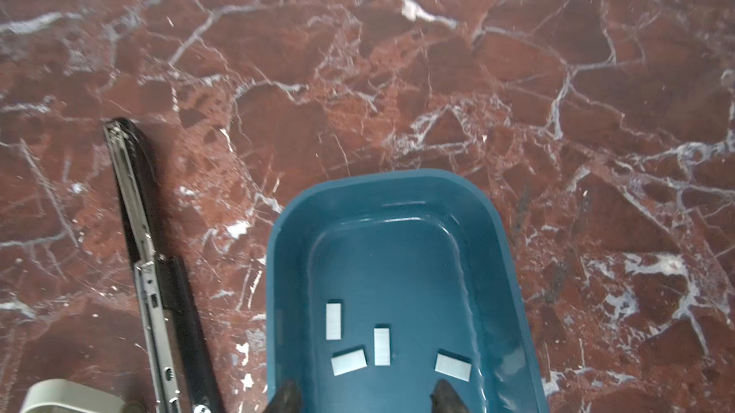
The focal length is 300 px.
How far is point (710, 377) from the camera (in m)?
0.236
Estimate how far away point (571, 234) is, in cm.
26.7
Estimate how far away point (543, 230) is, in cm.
26.9
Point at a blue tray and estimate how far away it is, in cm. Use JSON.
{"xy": [394, 243], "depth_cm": 26.4}
